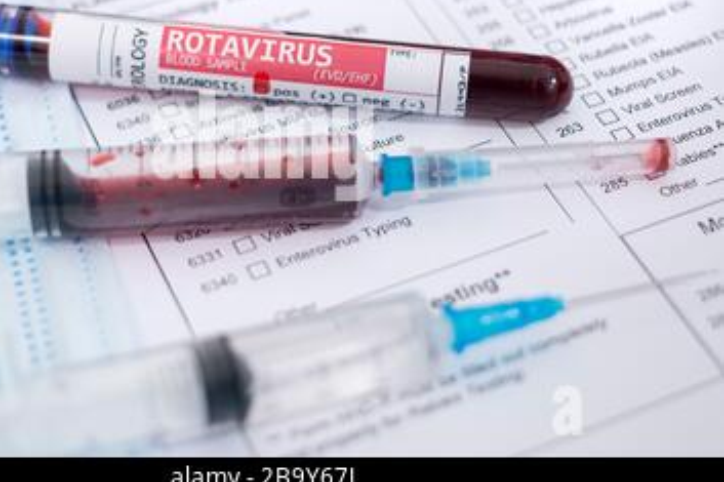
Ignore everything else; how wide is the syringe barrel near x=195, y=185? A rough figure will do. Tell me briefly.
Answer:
Edge to edge, the syringe barrel near x=195, y=185 spans 13 mm.
